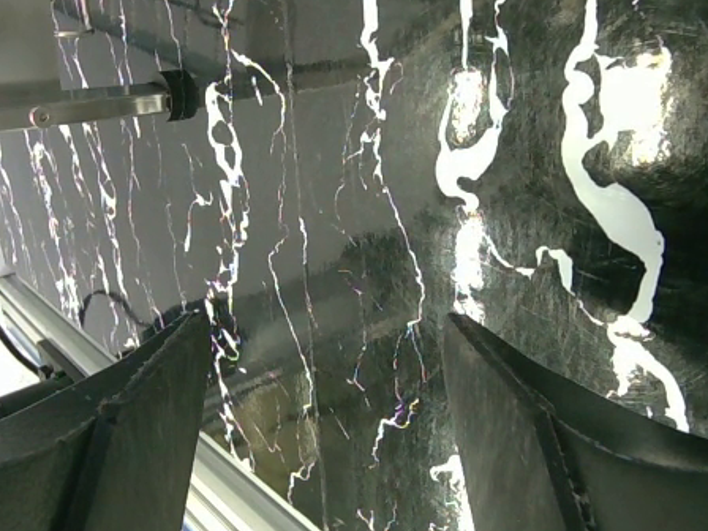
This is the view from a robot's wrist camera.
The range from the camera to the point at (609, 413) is 87 millimeters.
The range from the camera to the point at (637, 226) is 140 millimeters.
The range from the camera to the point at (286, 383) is 278 millimeters.
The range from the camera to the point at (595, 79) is 137 millimeters.
